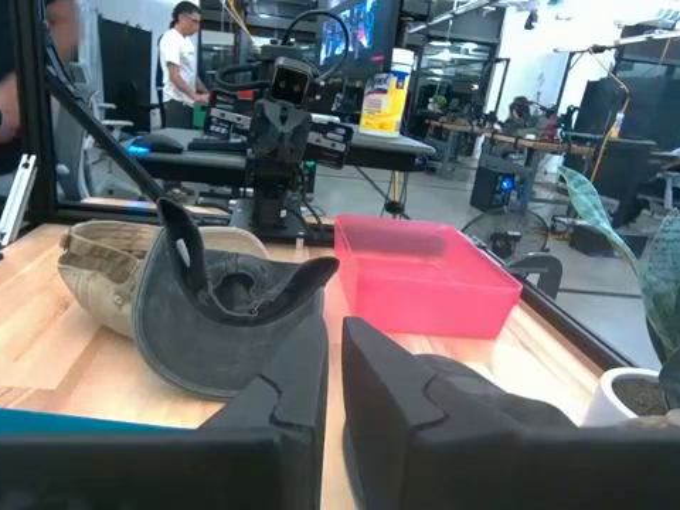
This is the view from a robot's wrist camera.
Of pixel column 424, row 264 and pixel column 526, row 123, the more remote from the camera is pixel column 526, row 123.
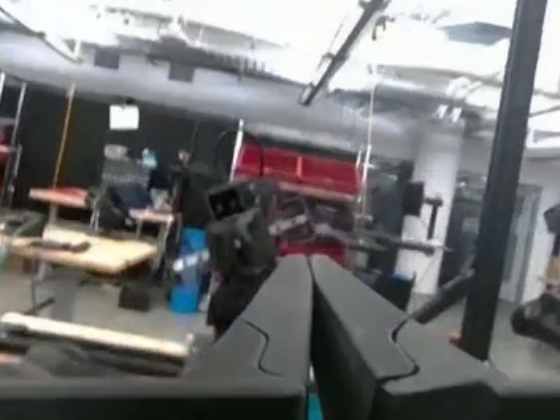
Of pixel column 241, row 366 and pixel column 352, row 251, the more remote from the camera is pixel column 352, row 251.
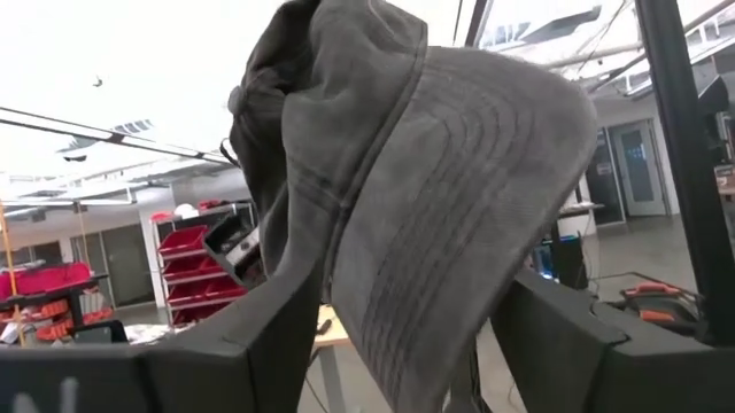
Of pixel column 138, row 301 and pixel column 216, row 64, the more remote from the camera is pixel column 138, row 301.
